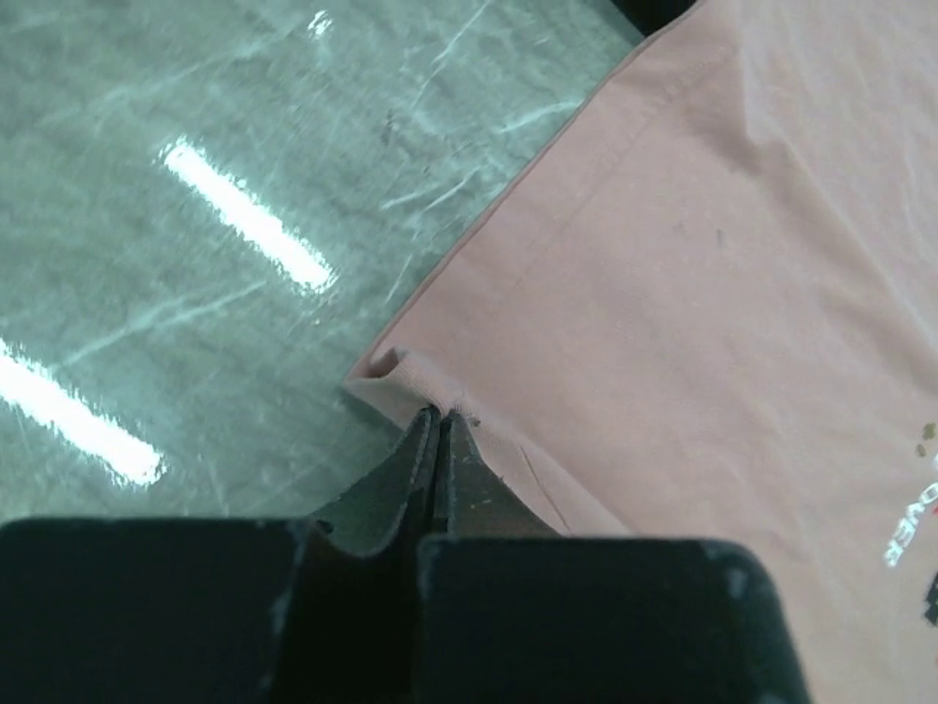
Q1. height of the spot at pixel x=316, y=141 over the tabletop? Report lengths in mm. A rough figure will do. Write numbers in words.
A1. zero millimetres

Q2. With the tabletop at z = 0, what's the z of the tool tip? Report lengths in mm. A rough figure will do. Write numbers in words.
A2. sixty-four millimetres

